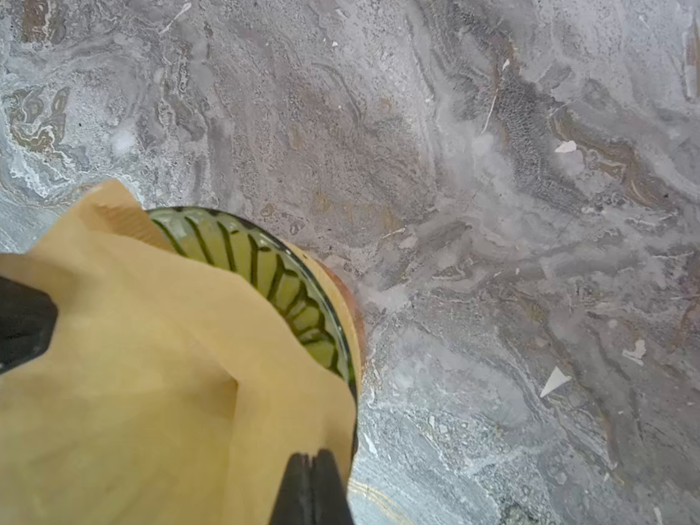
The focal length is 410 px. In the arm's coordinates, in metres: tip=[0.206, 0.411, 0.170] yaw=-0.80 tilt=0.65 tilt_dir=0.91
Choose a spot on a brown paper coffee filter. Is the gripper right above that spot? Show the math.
Brown paper coffee filter: at (130, 441)
Spot straight below the gripper: (331, 376)
Error right in the image ≈ -0.050 m
Error up in the image ≈ 0.001 m
Image right, in the arm's axes = (cos(yaw), sin(yaw)) = (cos(-0.80), sin(-0.80)) = (0.697, -0.717)
Image up, in the arm's axes = (-sin(yaw), cos(yaw)) = (0.717, 0.697)
Move = error right × image right + error up × image up = -0.050 × (0.697, -0.717) + 0.001 × (0.717, 0.697) = (-0.034, 0.037) m
Target = tip + move = (0.206, 0.411) + (-0.034, 0.037) = (0.172, 0.448) m
Length of the move = √((-0.034)² + 0.037²) = 0.050 m
Lined up (within 0.02 m)? 0.050 ≥ 0.02, so no
